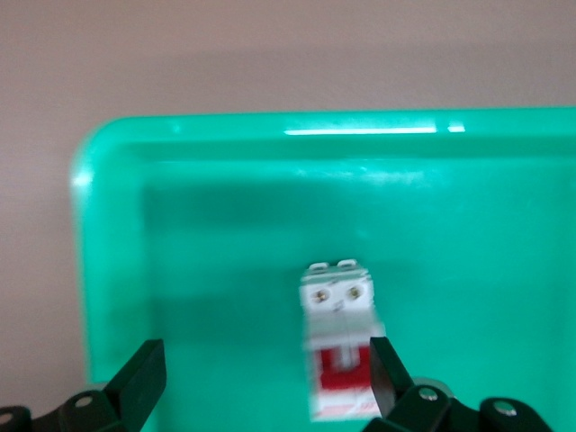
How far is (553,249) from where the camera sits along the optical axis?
0.210 m

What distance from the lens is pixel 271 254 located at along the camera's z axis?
0.224 meters

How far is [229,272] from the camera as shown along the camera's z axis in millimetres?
227

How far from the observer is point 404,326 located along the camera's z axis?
22.3cm

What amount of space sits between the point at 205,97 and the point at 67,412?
17.6 centimetres

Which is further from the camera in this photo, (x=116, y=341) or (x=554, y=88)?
(x=116, y=341)

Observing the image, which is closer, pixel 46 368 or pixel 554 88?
pixel 554 88

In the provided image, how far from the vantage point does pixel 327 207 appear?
217 mm

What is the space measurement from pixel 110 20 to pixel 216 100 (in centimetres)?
8.3

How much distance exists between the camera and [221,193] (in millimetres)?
221

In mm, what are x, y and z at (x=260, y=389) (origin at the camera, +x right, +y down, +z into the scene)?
(-20, 117, 235)

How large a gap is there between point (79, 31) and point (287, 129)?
0.495 feet

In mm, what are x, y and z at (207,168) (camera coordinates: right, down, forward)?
(-52, -31, 220)

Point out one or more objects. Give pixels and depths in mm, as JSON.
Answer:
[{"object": "circuit breaker", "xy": [337, 347], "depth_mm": 168}]

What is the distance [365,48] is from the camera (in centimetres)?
20.6

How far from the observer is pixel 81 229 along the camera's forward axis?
0.208 m

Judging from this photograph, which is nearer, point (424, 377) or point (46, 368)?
point (424, 377)

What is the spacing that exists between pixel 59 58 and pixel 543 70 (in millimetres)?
295
